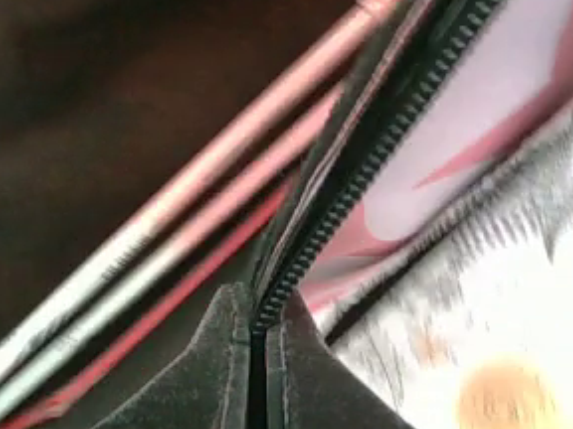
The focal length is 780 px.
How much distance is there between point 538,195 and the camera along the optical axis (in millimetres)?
372

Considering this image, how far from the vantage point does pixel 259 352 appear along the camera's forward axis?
0.109m

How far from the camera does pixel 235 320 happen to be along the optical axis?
12.1 centimetres

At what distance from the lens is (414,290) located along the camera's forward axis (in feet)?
1.238

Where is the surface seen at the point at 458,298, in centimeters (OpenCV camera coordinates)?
(8.1, 3.9, 36.9)

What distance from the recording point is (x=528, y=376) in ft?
1.147

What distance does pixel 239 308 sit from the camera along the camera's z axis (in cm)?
12.7

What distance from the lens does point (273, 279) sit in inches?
4.78

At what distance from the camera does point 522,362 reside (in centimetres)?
35.2

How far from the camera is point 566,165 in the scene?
37.2cm

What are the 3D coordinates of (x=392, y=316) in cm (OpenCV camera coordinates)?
(5.1, 4.9, 37.7)
